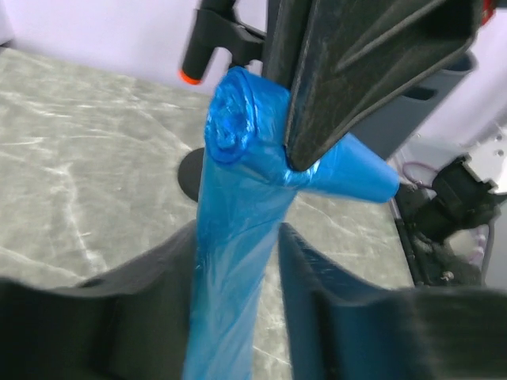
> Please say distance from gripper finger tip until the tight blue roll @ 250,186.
4.5 centimeters
